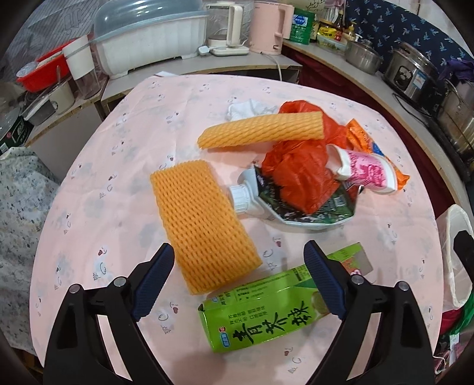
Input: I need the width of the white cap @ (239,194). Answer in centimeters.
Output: 1.7cm
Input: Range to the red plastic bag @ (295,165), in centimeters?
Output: 14.1cm
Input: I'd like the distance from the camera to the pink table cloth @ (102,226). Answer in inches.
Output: 6.5in
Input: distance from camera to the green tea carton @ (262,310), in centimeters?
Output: 12.0cm
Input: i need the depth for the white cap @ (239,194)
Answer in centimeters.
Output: 15.9cm
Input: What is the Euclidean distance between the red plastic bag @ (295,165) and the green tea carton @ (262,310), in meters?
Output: 0.120m
